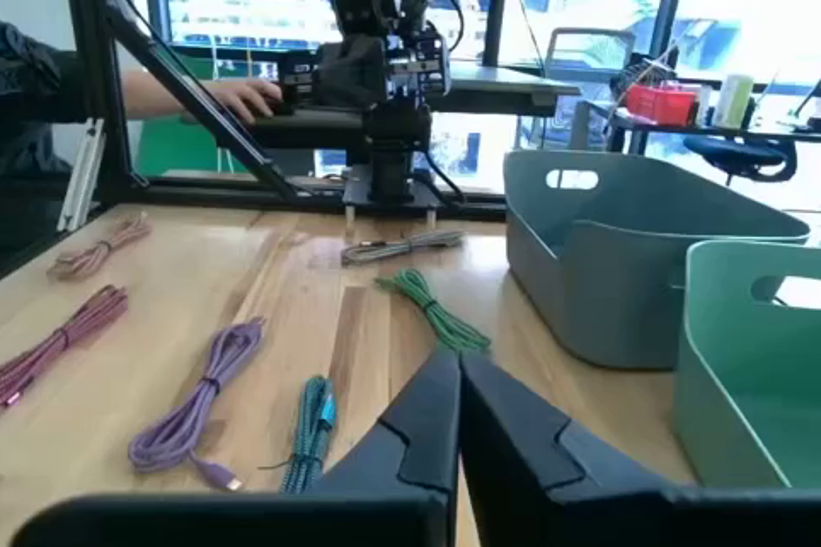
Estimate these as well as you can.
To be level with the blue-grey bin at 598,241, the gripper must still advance 0.278 meters.
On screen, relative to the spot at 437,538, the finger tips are higher.
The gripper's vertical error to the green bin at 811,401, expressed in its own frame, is 0.168 meters down.
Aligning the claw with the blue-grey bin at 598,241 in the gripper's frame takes 0.122 meters right and 0.056 meters down.
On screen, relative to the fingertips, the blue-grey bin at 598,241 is higher.
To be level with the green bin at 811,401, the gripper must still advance 0.245 meters.
